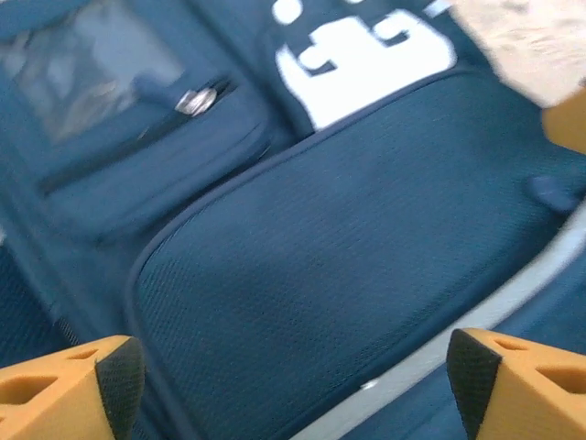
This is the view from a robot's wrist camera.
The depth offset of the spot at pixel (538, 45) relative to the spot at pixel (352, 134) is 17.5cm.
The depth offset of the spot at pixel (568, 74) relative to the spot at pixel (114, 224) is 14.5cm.
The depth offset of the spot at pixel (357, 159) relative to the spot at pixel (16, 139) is -4.0cm.
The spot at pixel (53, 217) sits 22.3cm from the camera.
